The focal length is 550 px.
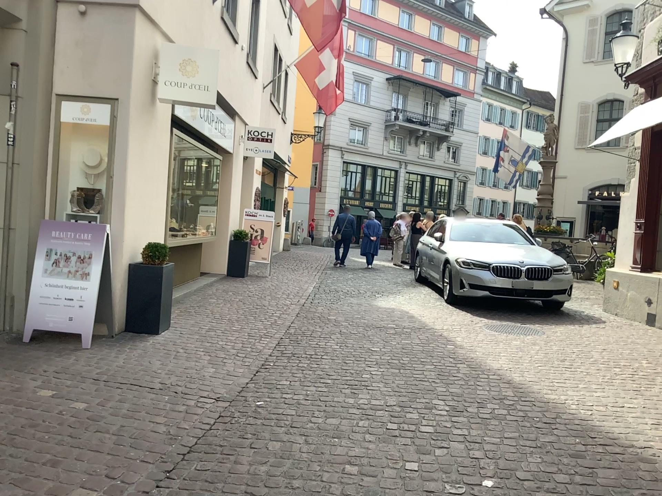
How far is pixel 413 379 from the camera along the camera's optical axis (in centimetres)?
458

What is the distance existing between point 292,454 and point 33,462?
1.34 metres

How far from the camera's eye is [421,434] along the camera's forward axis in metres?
3.44

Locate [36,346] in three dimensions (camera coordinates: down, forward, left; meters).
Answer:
(0.87, 4.89, 2.58)

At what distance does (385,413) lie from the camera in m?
3.79

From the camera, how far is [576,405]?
3.99 metres

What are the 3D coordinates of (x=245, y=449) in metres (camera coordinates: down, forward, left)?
(1.16, 3.16, 0.46)

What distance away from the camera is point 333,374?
4.67 metres

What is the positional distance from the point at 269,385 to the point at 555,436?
6.87 ft

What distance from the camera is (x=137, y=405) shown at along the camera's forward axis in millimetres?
3699

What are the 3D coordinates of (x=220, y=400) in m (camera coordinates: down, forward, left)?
(1.09, 3.93, 0.76)

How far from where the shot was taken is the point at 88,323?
4883 mm

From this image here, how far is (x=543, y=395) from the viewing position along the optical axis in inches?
166

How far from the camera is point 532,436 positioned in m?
3.41
